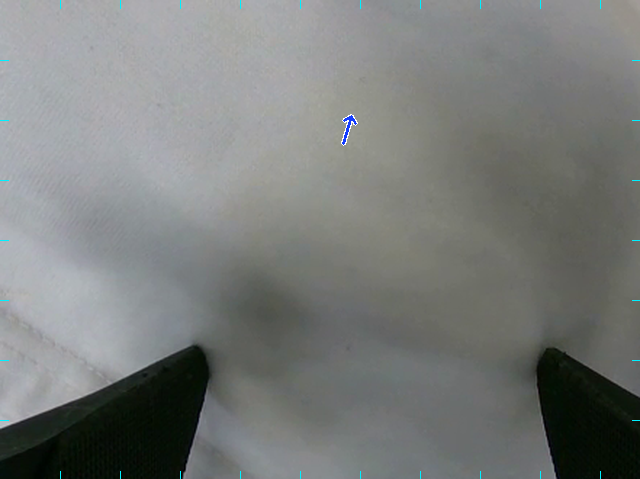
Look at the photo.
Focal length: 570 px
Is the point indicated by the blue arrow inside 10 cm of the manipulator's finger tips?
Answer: yes
